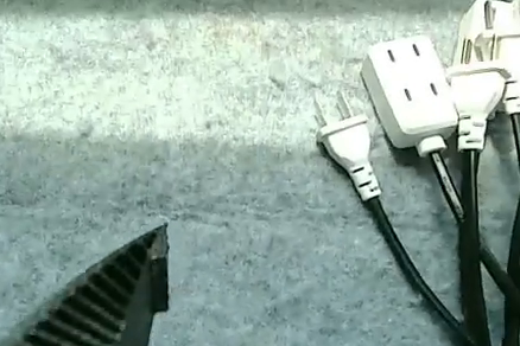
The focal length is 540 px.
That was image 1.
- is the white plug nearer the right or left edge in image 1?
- Right.
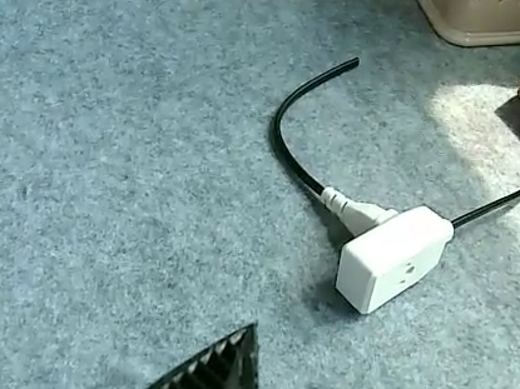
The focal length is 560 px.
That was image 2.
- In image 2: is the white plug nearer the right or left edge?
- Right.
